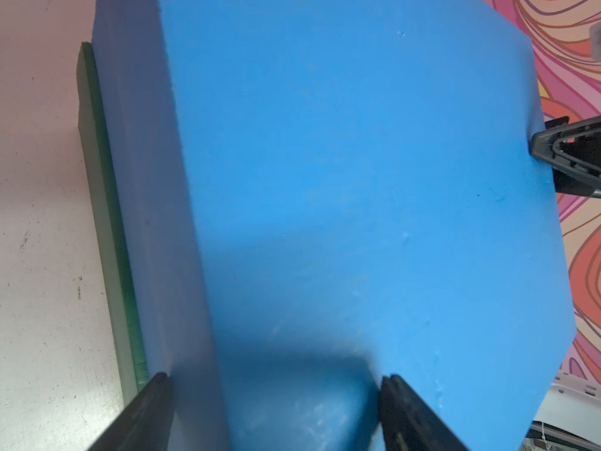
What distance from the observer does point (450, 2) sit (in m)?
0.170

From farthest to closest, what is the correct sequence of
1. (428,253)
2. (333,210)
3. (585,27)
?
(585,27)
(428,253)
(333,210)

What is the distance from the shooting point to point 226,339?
0.069 metres

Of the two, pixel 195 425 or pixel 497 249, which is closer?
pixel 195 425

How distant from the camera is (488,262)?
0.560ft

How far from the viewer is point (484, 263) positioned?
167 mm

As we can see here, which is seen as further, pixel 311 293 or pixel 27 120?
pixel 27 120

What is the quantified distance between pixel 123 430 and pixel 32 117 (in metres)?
0.264

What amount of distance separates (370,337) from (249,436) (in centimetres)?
4.8

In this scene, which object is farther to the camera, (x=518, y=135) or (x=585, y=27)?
(x=585, y=27)

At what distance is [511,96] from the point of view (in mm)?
227

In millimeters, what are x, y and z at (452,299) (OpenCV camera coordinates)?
(67, 31, 140)

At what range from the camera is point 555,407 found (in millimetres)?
401

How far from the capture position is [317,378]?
85 mm

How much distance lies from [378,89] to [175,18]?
7.7 cm

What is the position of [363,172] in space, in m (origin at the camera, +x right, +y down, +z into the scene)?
(0.021, -0.017, 0.105)

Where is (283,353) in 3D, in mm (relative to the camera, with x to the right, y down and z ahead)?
(-5, 32, 78)

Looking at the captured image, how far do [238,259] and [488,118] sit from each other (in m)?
0.189

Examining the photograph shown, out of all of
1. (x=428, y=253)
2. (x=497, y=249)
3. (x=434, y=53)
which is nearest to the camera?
(x=428, y=253)

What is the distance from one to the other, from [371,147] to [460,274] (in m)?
0.078

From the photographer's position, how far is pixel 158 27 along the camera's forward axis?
0.220ft

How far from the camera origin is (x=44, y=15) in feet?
0.749

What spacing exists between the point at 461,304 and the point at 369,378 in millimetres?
70
